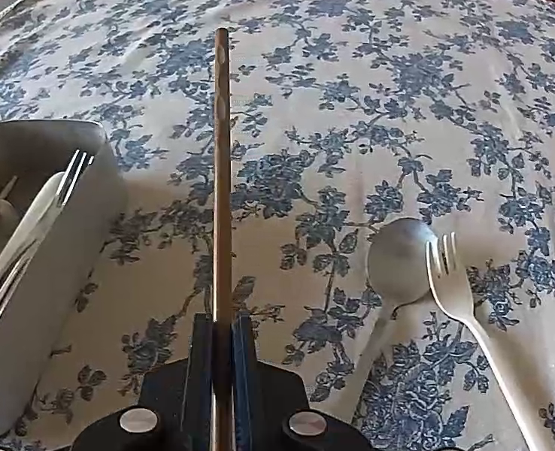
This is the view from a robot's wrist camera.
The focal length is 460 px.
Q1. What's the camera depth reading for point <507, 186> in meters? Format: JSON
A1. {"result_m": 0.306}

Q2. How much distance lies between the grey box seen at <44, 312> and the metal spoon seen at <398, 267>, point to point in meters? Format: JSON
A2. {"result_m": 0.199}

Q3. Depth to the grey box seen at <44, 312>, please. (in meters) Format: JSON
A3. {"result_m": 0.226}

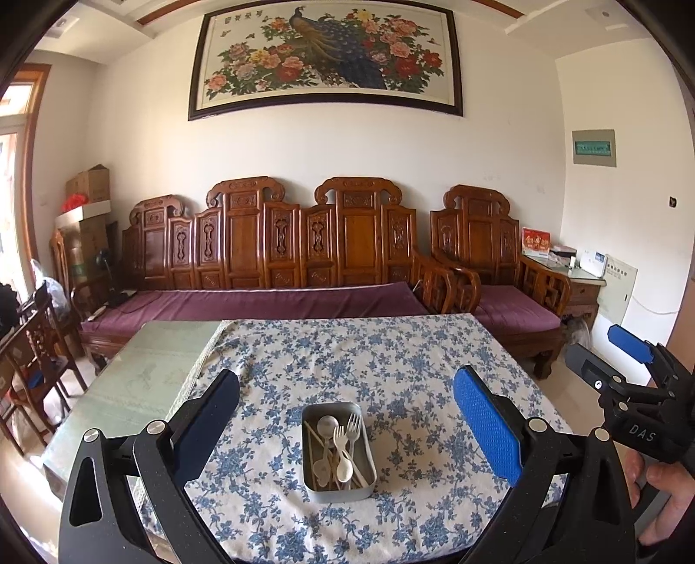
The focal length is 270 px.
Q4. What's the camera depth reading for point <469, 299> in meters? Format: JSON
A4. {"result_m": 1.157}

Q5. How much distance lies between the floral tablecloth seen at <391, 360> and the grey metal tin seen at <365, 493>, point to point in meters? Format: JSON
A5. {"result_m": 0.435}

Q6. Depth to point <531, 140>, please. (in meters) Format: JSON
A6. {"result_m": 1.410}

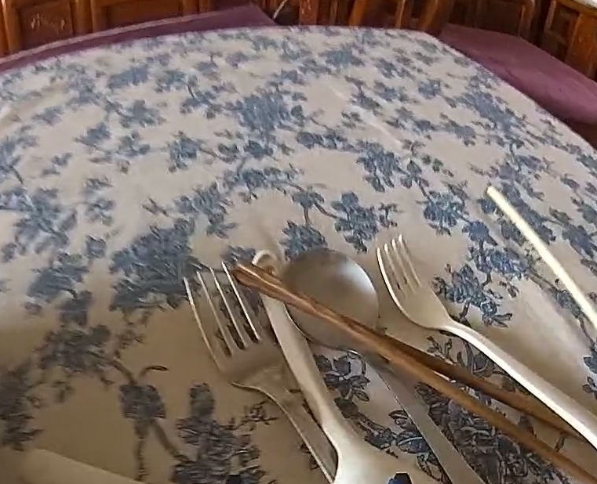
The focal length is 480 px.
Q7. What's the camera depth reading for the blue-floral tablecloth seen at <165, 165> in meters? Format: JSON
A7. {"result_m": 0.320}

Q8. How much distance lies between the blue-floral tablecloth seen at <165, 165> and point <109, 442>, point to point in meters? Format: JSON
A8. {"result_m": 0.202}

Q9. Depth to point <179, 390>, please. (in meters) Format: JSON
A9. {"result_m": 0.187}

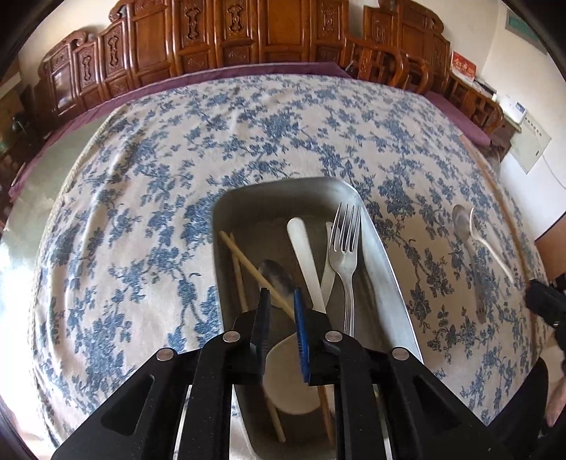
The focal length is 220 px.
Q10. What's the camera depth reading for the dark brown chopstick seen at <323, 407> in meters? Format: JSON
A10. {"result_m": 0.114}

Q11. How much distance lies between the metal tray seen at <384, 254> and the dark brown chopstick seen at <323, 407>, point to point in meters? Format: JSON
A11. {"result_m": 0.118}

Q12. Depth to the metal tray seen at <384, 254>, please. (in meters) Format: JSON
A12. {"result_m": 0.147}

